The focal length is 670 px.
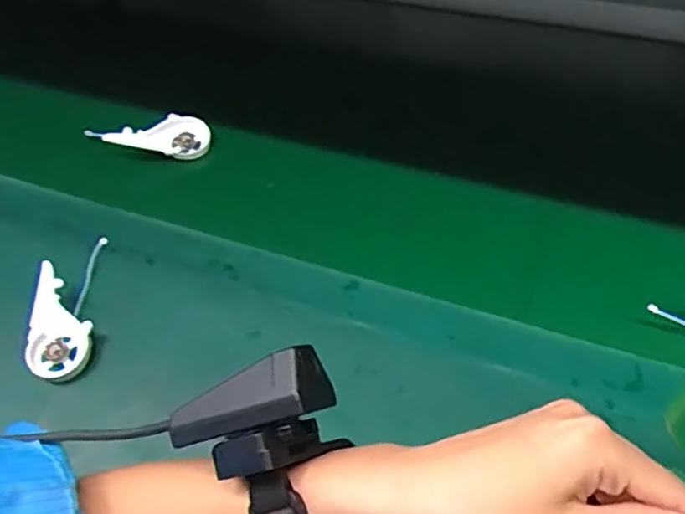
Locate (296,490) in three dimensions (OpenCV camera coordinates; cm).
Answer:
(-2.0, 9.9, 28.4)

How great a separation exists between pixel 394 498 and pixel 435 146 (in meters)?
1.541

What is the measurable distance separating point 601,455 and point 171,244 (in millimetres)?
426

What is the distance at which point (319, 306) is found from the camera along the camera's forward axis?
52.5cm

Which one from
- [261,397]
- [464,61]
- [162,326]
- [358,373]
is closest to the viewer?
[261,397]

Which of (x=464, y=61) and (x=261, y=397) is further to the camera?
(x=464, y=61)

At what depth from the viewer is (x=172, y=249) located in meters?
0.583

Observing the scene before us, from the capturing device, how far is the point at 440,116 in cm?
163.0

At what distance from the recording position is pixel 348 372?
0.482 metres

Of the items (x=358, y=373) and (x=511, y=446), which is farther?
(x=358, y=373)

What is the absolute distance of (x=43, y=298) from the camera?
1.728ft

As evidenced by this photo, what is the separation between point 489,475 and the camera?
0.843 ft

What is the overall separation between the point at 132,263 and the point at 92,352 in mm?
90

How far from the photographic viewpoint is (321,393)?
0.298 metres

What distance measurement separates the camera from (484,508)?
0.251 metres

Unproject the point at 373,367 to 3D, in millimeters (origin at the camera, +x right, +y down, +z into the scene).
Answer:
(22, 81, 488)

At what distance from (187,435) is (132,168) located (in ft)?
1.469

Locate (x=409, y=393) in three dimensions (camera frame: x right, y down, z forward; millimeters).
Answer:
(47, 96, 475)

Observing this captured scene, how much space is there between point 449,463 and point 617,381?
0.765 feet

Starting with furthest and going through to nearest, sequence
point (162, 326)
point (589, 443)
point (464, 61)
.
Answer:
point (464, 61) > point (162, 326) > point (589, 443)

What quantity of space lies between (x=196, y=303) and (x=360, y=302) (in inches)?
5.37

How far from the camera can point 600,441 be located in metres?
0.253

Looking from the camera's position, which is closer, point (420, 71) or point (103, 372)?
point (103, 372)
